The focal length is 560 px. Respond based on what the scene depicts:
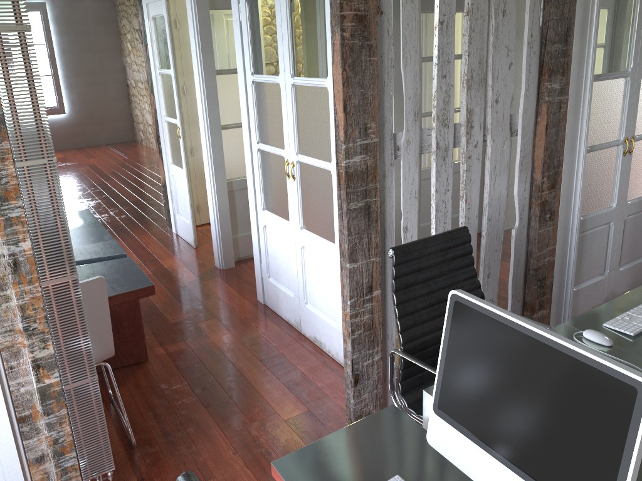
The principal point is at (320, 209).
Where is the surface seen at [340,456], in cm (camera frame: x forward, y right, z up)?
(149, 5, -66)

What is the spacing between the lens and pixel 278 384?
121 inches

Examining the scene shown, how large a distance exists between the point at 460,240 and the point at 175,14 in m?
3.99

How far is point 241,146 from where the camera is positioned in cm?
461

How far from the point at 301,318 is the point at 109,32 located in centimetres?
913

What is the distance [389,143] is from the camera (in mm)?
2424

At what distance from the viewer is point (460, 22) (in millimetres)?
5596

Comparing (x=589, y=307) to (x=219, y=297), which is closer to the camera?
(x=589, y=307)

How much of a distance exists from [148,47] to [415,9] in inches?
137

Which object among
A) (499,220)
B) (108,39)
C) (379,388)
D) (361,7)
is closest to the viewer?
(361,7)

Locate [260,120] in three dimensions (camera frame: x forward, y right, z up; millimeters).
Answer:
(3507, -382, 562)

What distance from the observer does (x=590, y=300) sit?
143 inches

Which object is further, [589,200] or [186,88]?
[186,88]

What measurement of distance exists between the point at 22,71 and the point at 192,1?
2.64 m

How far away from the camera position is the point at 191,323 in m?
3.78

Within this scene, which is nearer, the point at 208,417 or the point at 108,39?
the point at 208,417

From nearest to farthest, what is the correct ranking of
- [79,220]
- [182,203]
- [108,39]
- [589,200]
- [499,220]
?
[499,220]
[589,200]
[79,220]
[182,203]
[108,39]

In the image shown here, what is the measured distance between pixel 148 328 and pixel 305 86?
197 cm

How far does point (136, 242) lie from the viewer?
213 inches

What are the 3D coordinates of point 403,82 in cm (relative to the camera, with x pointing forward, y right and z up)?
(239, 36, 55)

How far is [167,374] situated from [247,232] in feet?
5.88

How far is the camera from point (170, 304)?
161 inches

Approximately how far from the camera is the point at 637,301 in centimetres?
225
